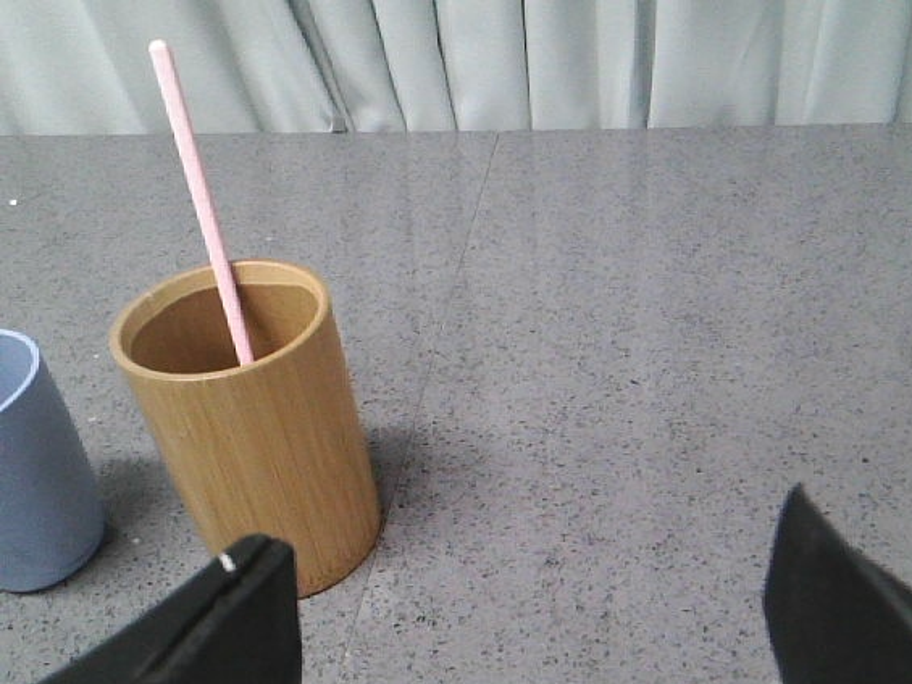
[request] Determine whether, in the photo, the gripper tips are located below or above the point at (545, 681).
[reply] In the photo, the gripper tips are above the point at (545, 681).
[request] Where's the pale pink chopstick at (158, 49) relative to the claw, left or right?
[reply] It's left for the pale pink chopstick at (158, 49).
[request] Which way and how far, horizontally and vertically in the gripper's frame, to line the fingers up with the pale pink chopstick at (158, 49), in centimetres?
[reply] You'd move 14.0 cm to the left and 7.8 cm up.
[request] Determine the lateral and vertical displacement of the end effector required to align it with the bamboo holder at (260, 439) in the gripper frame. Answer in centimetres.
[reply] The alignment correction needed for the bamboo holder at (260, 439) in the gripper's own frame is 9.9 cm to the left and 6.0 cm down.
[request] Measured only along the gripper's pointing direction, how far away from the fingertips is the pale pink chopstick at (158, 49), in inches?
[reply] 9.1 in along the approach axis.
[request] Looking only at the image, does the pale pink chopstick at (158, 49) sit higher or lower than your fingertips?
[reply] The pale pink chopstick at (158, 49) is higher in the image.
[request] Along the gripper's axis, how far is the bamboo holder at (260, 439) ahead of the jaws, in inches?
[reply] Around 6.8 in forward.
